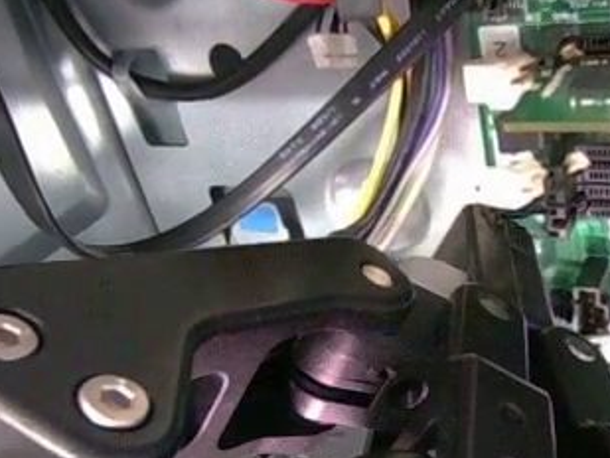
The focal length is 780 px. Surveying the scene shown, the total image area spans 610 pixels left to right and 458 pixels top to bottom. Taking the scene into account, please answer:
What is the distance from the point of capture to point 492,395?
0.089 m

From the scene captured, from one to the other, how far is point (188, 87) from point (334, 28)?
1.98 inches

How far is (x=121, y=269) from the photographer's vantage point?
9.0 centimetres

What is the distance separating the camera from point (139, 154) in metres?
0.225

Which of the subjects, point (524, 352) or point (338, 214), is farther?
point (338, 214)

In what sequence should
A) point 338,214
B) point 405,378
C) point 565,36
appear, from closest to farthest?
1. point 405,378
2. point 565,36
3. point 338,214

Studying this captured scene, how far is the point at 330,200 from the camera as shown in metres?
0.199

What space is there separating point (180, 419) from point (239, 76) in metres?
0.128

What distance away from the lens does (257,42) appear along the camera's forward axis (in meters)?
0.186

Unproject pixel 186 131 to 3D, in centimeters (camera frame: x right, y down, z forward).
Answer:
(-3.0, -2.5, 21.2)

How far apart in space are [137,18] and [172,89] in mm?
18

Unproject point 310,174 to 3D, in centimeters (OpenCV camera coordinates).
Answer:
(0.2, -1.3, 19.8)

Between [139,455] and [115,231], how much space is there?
16.7 centimetres

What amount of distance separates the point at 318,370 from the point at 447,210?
0.084 metres

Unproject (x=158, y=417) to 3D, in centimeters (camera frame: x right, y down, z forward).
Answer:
(-1.3, 1.7, 7.1)

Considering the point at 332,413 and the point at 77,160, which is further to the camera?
the point at 77,160

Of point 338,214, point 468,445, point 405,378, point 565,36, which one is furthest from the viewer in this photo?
point 338,214

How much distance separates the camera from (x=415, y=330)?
0.366 ft

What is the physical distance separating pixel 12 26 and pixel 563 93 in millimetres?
139

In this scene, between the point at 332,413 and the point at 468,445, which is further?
the point at 332,413

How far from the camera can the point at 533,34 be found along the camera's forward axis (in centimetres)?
14.0

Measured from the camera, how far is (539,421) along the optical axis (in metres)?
0.087

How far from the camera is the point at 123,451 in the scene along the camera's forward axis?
0.067 metres
